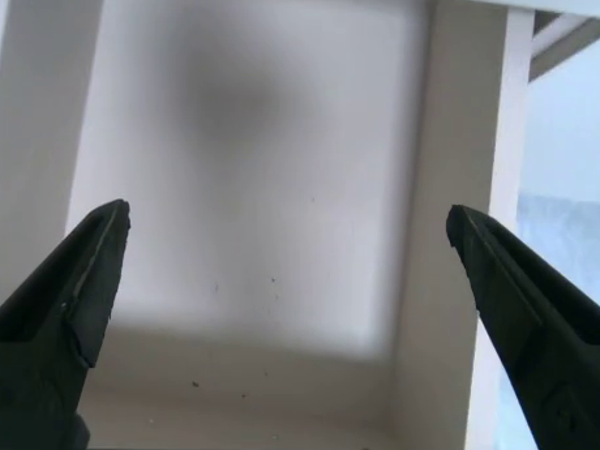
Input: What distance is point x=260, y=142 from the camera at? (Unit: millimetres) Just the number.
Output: 410
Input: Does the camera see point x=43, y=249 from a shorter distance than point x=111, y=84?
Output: Yes
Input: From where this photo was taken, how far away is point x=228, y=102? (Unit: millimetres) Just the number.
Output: 407
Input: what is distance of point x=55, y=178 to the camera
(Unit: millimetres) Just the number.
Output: 336
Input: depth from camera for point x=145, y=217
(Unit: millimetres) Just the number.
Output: 388
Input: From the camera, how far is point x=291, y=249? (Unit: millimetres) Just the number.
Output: 410
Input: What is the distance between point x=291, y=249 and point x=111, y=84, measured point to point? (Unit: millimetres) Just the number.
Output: 229
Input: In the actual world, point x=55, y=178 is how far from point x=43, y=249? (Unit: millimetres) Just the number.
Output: 60
